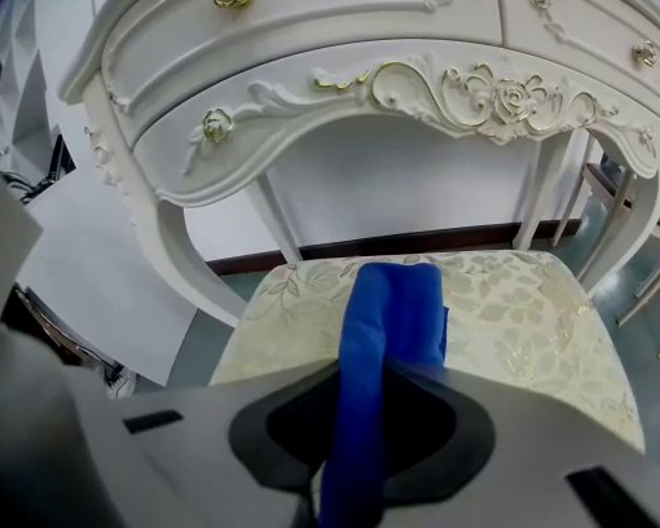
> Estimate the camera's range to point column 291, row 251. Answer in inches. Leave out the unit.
27.4
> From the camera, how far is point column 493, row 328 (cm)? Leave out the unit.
10.0
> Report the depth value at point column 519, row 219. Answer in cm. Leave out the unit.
58.0
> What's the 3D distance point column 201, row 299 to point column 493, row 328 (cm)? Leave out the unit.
40.8
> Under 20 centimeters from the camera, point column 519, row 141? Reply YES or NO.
NO.
